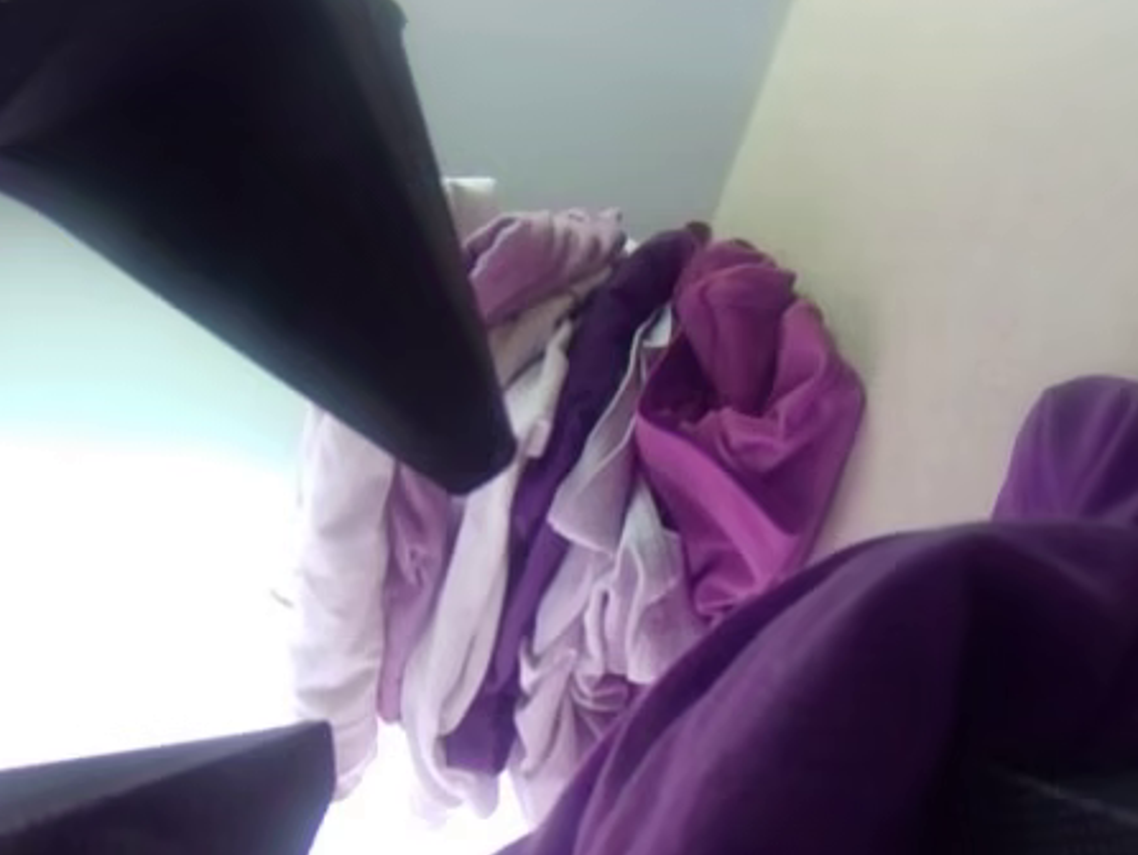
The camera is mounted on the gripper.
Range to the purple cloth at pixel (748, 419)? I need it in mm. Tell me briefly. The purple cloth at pixel (748, 419) is at a depth of 295 millimeters.
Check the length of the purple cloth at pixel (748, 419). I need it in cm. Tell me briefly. The estimate for the length of the purple cloth at pixel (748, 419) is 12.4 centimeters.
